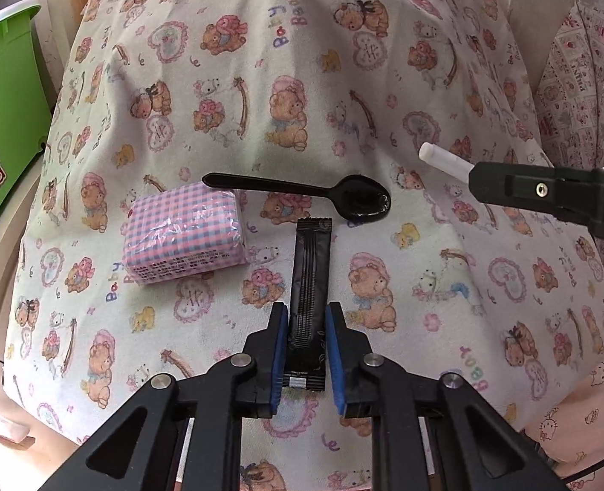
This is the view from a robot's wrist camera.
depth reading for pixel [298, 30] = 11.8cm
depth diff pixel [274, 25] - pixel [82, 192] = -3.0cm
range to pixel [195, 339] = 12.4cm
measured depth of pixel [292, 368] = 10.8cm
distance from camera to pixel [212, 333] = 12.6cm
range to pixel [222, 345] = 12.2cm
